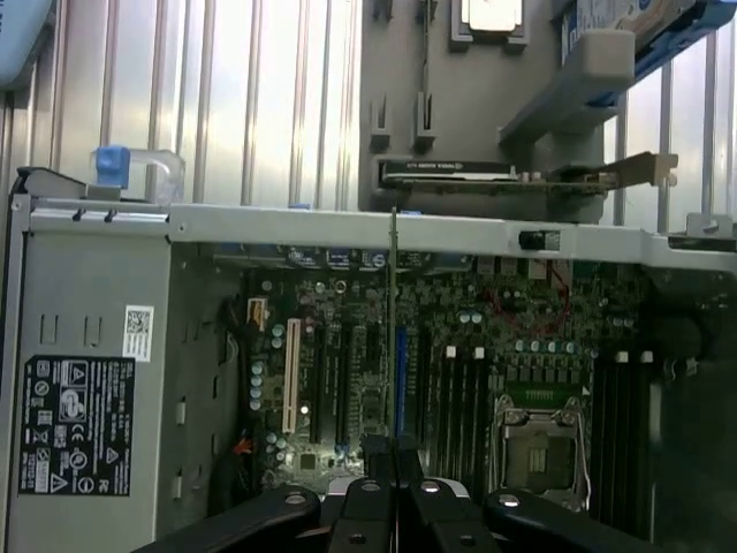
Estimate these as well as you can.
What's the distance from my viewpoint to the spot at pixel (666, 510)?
Roughly 345 mm from the viewpoint.
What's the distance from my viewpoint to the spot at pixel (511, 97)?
Roughly 380 mm from the viewpoint.
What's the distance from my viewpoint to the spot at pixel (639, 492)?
Roughly 361 mm from the viewpoint.
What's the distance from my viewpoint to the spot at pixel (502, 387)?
Roughly 361 mm from the viewpoint.
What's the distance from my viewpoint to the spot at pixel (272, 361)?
Roughly 354 mm from the viewpoint.
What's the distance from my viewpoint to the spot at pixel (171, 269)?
Roughly 213 mm from the viewpoint.
